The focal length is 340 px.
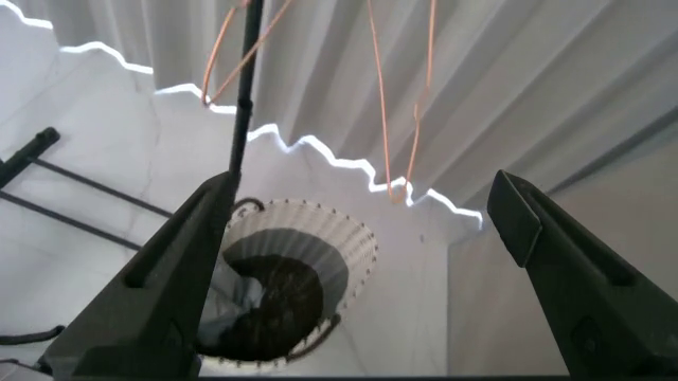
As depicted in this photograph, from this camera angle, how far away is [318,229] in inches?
36.78

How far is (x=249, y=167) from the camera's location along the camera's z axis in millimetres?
1383

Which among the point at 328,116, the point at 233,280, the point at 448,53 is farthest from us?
the point at 328,116

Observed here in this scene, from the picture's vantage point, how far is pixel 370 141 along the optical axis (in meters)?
1.436

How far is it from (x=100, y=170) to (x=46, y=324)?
0.509 meters

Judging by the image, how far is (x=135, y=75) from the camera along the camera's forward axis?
1432mm

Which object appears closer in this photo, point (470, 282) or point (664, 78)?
point (664, 78)

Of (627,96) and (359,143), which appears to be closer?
(627,96)

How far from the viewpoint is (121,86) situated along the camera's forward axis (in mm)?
1385

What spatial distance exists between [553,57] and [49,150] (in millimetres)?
1620

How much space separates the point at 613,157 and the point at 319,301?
1082mm

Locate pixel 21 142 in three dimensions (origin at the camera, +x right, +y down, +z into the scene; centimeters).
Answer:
(-106.9, -16.7, 114.5)

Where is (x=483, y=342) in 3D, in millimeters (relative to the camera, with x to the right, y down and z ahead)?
(490, 503, 1128)

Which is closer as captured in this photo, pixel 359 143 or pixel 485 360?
pixel 485 360

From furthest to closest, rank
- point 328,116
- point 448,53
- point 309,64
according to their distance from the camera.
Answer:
point 328,116
point 309,64
point 448,53

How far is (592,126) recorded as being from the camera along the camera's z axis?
1.085 metres

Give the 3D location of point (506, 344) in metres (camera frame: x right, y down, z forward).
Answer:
(0.526, 0.472, 1.043)

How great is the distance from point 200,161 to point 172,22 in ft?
1.668

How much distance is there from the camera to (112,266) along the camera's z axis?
1.045 meters

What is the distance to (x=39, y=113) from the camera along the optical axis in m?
1.219

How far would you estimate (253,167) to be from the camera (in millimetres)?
1391

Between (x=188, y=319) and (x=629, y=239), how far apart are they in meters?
1.085

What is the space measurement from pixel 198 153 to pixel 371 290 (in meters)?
0.850
